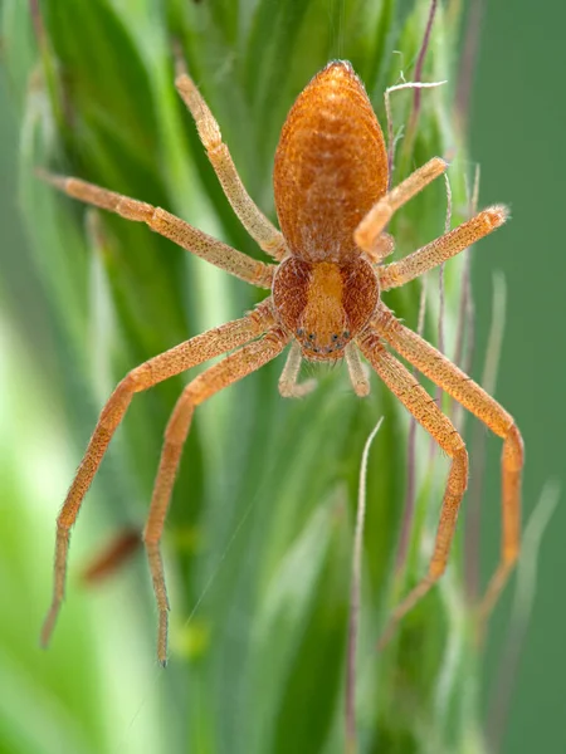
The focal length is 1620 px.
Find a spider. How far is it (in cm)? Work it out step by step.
Pixel: (308, 307)
Edge pixels: (162, 659), (328, 65)
Size in pixels = √((328 − 162)² + (659 − 65)²) = 617 px
Real size ≈ 1.2 cm
Distance = focal length × real size ÷ size in pixels = 1620 × 1.2 ÷ 617 = 3.2 cm
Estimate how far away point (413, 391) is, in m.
0.032
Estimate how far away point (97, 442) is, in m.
0.034
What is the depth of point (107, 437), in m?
0.034
